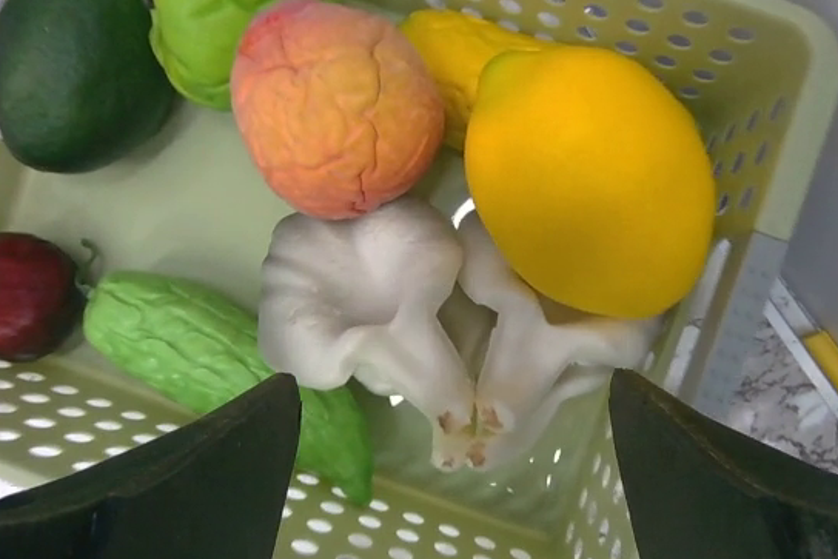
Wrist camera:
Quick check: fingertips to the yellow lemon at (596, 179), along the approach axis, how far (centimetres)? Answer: Approx. 4.2 cm
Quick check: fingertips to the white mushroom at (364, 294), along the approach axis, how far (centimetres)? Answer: Approx. 5.7 cm
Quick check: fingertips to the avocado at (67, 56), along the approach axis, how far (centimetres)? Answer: Approx. 12.3 cm
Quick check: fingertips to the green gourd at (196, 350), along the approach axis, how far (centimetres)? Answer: Approx. 5.0 cm
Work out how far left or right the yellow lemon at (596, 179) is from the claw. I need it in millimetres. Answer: 37 mm to the right
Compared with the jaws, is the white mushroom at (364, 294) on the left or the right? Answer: Left
